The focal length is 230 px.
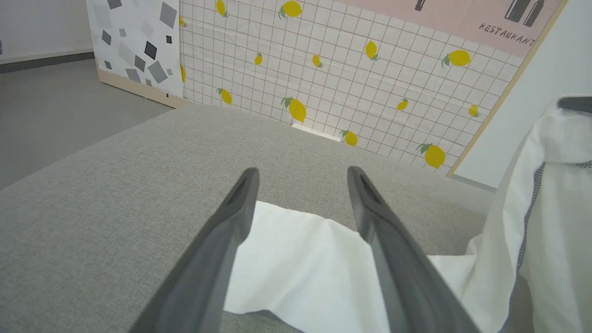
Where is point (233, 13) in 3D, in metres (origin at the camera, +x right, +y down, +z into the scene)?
(-0.235, -0.559, 0.866)

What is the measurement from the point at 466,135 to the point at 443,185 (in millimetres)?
597

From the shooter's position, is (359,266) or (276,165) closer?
(359,266)

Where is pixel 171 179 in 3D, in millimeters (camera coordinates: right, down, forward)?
(-150, 27, 275)

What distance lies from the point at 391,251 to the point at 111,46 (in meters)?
1.506

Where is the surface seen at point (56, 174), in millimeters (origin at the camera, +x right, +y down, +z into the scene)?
(-285, 21, 259)

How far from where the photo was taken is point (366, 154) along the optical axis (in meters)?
0.447

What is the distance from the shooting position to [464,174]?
3.545 ft

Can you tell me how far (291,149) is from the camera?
386mm

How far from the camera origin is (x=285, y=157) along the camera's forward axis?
14.10 inches

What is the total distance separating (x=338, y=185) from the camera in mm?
324

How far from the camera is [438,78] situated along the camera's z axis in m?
0.779

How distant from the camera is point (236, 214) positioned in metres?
0.084

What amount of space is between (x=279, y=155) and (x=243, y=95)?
748mm

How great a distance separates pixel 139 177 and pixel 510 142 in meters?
1.336

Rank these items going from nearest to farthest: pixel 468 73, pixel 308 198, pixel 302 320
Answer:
pixel 302 320 → pixel 308 198 → pixel 468 73

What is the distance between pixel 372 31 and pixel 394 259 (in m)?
0.878

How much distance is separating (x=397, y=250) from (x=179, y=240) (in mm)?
205

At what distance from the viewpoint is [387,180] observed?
1.202ft

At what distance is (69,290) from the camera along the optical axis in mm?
162

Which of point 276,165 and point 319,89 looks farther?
point 319,89

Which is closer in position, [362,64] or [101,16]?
[362,64]

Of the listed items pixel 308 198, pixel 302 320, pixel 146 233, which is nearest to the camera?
pixel 302 320
